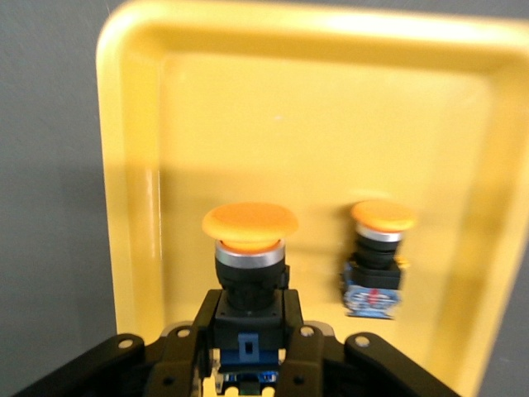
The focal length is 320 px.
- estimated width of the orange-yellow-capped button at (250, 227): 4 centimeters
- the orange-yellow-capped button at (250, 227) depth value: 13 centimeters
- camera range to the yellow tray at (312, 111): 21 centimeters
